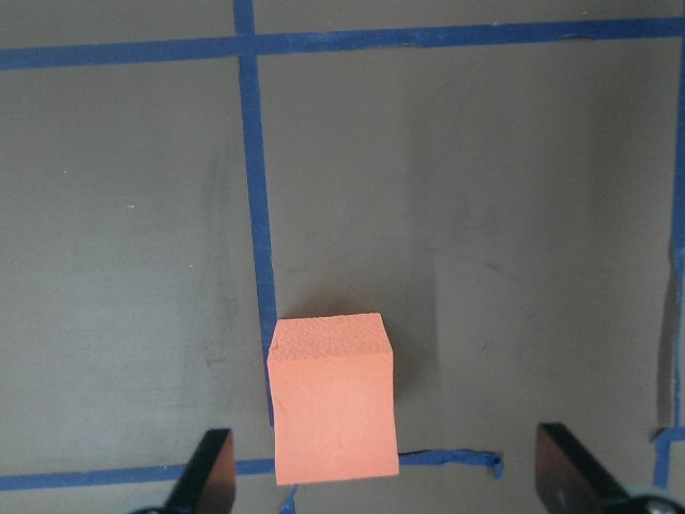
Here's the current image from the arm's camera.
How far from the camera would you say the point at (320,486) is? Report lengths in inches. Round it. 12 inches
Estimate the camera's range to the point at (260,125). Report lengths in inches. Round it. 10 inches
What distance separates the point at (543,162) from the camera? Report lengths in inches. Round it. 11 inches
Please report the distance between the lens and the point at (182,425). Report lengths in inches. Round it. 12 inches
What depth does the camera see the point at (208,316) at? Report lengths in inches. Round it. 11 inches
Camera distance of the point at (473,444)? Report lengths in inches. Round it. 12 inches
